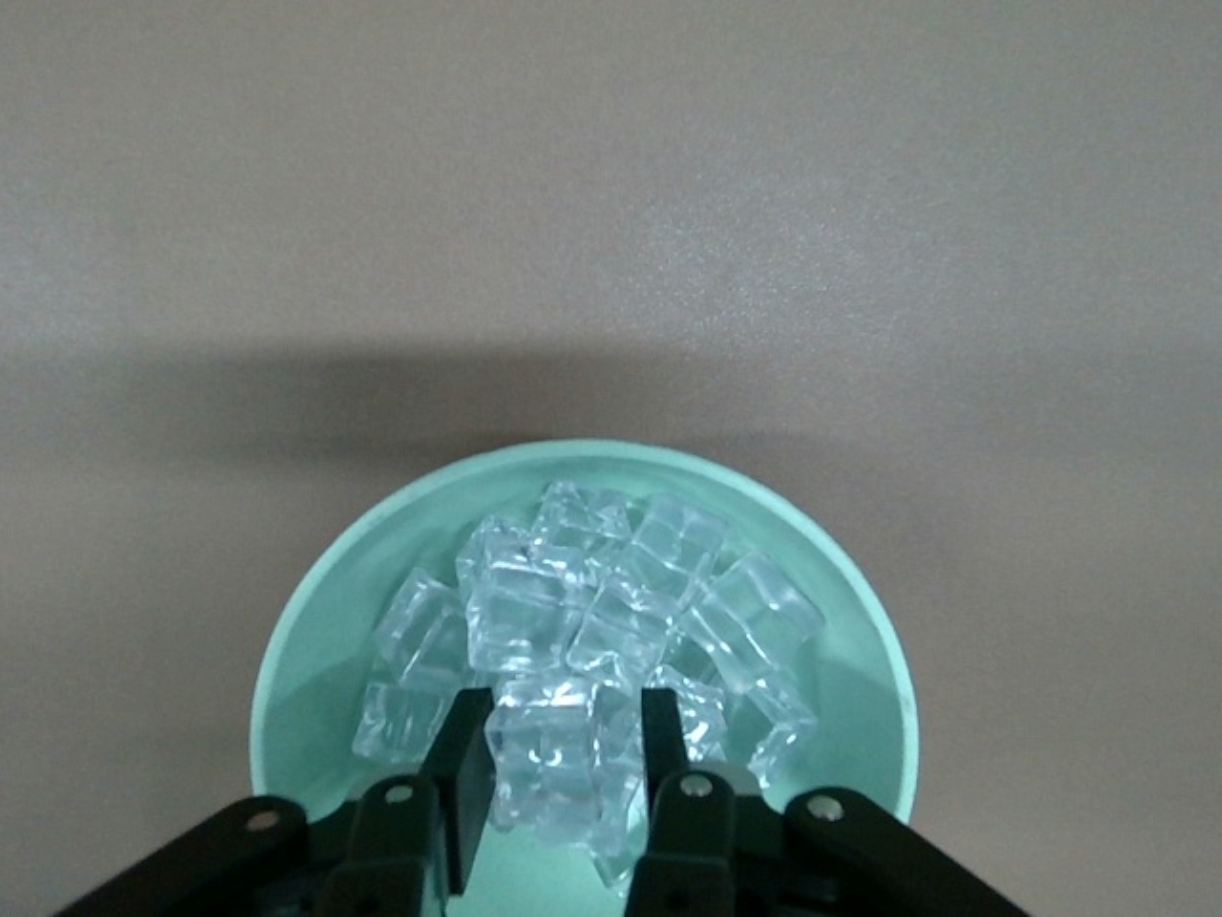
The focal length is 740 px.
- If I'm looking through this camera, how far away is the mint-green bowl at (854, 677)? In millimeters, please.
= 160
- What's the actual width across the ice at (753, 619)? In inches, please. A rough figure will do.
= 1
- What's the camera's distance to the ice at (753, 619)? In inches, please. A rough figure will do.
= 7
